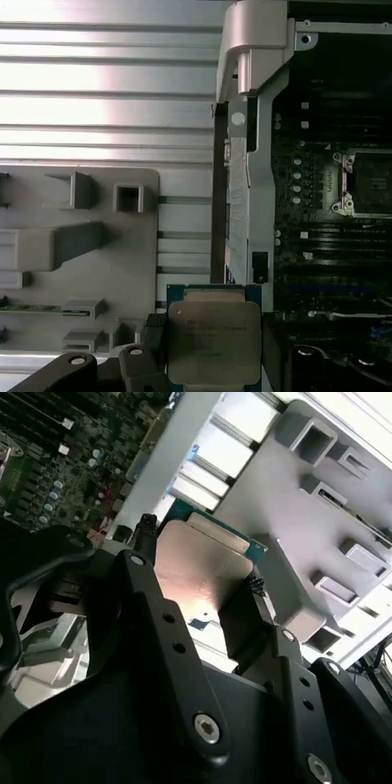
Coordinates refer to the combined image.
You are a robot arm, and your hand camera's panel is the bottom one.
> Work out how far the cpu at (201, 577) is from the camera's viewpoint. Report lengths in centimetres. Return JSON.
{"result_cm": 14.6}
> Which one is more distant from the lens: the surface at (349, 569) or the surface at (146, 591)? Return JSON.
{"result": "surface at (349, 569)"}
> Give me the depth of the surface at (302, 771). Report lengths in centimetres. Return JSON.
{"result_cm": 6.5}
